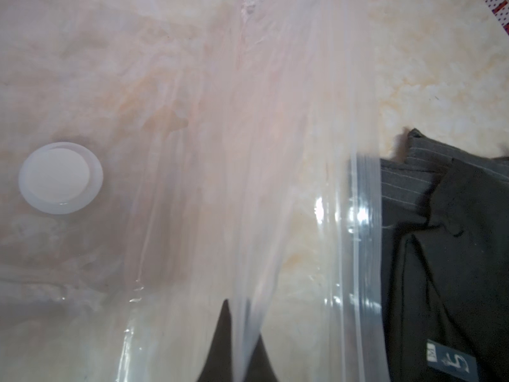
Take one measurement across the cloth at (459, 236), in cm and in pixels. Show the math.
True size: about 15.7 cm
Opposite edges: (459, 161), (459, 350)
Apparent size = 350 - 161 = 189 px
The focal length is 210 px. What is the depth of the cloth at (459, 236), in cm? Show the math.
Depth = focal length * true size / apparent size = 210 * 15.7 / 189 = 17.4 cm
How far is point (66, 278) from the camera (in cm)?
16.2
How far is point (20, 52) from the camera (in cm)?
20.7
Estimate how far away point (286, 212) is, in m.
0.200
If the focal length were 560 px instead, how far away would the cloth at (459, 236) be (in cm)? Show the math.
Depth = focal length * true size / apparent size = 560 * 15.7 / 189 = 46.5 cm
